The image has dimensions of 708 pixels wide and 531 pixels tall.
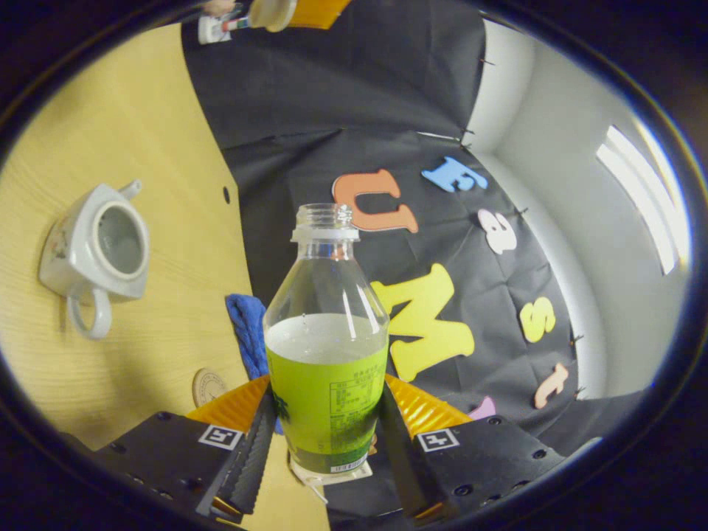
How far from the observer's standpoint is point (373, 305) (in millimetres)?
103

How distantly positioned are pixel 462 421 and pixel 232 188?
0.946m

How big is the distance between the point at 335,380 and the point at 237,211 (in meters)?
0.830

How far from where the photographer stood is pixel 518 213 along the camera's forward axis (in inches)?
44.20

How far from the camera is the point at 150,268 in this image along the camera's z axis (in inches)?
8.45

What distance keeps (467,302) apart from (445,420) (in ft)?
2.638

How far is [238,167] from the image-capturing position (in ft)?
2.776

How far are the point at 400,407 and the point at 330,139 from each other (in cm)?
116.7

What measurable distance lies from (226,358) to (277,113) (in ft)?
3.349

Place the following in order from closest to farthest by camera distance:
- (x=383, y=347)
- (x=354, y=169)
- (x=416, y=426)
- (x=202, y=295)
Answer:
(x=416, y=426) → (x=383, y=347) → (x=202, y=295) → (x=354, y=169)

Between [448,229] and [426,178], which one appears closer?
[448,229]

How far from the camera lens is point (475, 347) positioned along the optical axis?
0.708 meters

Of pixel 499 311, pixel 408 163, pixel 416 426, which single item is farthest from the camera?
pixel 408 163

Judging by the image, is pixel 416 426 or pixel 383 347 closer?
pixel 416 426

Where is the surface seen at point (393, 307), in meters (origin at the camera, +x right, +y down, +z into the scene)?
(0.125, 0.146, 0.721)

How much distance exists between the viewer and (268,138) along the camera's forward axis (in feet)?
2.883

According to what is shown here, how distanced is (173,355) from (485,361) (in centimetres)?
88.6

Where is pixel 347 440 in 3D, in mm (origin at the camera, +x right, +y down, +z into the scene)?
(0, 104, 92)

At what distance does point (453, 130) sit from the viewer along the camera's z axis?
1.230 metres

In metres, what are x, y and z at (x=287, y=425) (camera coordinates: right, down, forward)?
(-0.033, 0.097, 0.096)

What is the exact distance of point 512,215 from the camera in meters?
1.092

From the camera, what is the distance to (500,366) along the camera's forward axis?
68.8 cm

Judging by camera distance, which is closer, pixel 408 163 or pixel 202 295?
pixel 202 295
